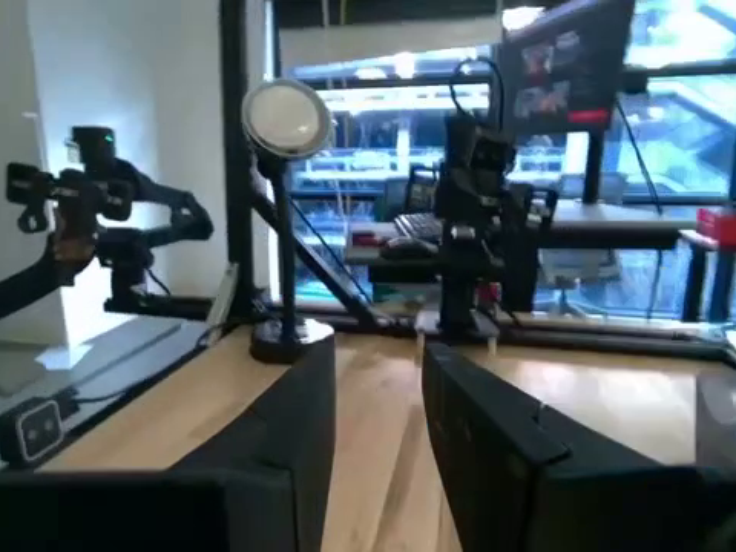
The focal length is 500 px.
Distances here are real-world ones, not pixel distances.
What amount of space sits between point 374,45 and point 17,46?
2.143 m

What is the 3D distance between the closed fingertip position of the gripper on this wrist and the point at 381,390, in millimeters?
519

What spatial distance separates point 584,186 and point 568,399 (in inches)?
51.57

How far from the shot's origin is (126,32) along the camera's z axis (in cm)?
267.9

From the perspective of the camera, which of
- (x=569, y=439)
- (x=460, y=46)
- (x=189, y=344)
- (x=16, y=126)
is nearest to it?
(x=569, y=439)

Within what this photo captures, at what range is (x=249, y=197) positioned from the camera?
809 mm

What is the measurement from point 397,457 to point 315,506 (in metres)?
0.423

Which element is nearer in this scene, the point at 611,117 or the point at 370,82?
the point at 611,117

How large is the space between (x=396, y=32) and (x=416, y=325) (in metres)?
3.130

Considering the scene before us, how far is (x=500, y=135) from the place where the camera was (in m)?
0.624

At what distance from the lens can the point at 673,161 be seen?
3.362 metres

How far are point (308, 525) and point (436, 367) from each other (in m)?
0.037

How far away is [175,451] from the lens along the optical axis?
0.474 metres

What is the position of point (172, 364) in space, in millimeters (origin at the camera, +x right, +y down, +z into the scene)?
(-278, 125, 689)

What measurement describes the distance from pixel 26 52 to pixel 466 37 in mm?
2580

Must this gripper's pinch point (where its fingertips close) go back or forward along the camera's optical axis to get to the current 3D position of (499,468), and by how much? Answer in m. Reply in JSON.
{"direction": "back", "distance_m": 0.041}

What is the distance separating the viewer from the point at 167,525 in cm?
3.5

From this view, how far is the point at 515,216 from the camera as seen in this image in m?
0.624

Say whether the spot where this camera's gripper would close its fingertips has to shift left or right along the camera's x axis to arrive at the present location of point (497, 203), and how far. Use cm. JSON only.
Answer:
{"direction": "right", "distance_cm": 15.3}

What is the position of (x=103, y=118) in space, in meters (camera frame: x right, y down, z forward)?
(-1.481, -0.880, 2.676)

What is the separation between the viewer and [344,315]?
2.830 feet

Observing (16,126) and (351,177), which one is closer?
(16,126)

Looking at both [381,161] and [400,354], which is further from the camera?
[381,161]

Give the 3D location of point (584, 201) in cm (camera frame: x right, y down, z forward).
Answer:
(73.0, -25.2, 173.6)

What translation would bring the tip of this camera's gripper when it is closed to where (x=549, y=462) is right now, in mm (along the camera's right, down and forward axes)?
(18, 3, -50)

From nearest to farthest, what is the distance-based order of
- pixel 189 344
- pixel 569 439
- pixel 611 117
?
1. pixel 569 439
2. pixel 189 344
3. pixel 611 117

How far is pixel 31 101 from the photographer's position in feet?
7.604
